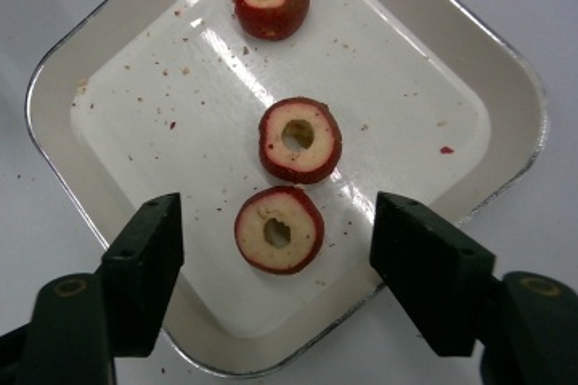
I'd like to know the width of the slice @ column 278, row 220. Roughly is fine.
approximately 3 centimeters
